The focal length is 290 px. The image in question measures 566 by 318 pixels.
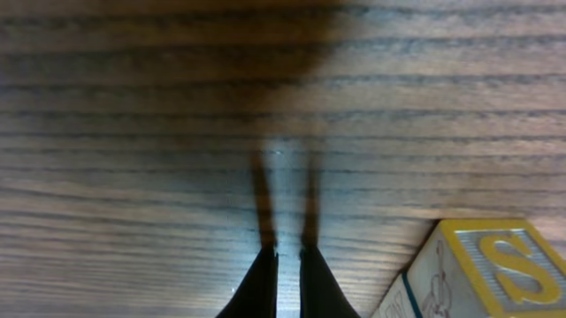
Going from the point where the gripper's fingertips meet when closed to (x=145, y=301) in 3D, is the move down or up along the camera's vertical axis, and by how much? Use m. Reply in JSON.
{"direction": "down", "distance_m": 0.024}

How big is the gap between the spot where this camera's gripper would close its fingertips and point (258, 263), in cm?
1.8

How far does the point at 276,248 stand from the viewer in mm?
94

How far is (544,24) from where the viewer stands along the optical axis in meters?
0.05

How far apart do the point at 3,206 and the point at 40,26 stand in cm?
5.7

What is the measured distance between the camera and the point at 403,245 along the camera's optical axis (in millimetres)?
95

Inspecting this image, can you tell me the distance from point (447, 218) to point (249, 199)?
6.0 centimetres

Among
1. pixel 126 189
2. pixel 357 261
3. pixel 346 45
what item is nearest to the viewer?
pixel 346 45

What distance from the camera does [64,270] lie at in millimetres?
99

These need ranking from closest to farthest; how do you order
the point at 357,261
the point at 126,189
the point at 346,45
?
the point at 346,45 < the point at 126,189 < the point at 357,261

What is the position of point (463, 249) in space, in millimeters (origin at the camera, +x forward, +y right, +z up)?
(79, 49, -25)

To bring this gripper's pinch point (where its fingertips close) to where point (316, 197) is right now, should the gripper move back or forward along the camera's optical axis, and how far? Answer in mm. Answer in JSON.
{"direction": "back", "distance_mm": 17}

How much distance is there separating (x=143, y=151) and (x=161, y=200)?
0.02 metres

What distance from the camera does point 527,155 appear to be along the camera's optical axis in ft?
0.23

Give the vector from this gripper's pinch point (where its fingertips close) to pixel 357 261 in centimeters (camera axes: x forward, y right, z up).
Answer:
(0.5, 2.7, -0.2)

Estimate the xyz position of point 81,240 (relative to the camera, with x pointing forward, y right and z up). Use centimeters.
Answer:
(8.8, -6.3, -2.5)

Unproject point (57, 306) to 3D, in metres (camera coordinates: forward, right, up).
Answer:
(0.116, -0.093, -0.060)

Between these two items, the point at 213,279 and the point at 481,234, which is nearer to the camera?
the point at 481,234

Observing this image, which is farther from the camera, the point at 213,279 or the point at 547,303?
the point at 213,279

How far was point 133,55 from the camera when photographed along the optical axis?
0.05m

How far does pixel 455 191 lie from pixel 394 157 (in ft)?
0.08

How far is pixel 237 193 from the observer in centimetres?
7.6

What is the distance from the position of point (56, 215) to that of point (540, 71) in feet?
0.40

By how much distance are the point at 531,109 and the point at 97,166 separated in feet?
0.33

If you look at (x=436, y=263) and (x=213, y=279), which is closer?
(x=436, y=263)

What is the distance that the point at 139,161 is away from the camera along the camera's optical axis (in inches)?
2.70

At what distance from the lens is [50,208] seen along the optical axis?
7.8 centimetres
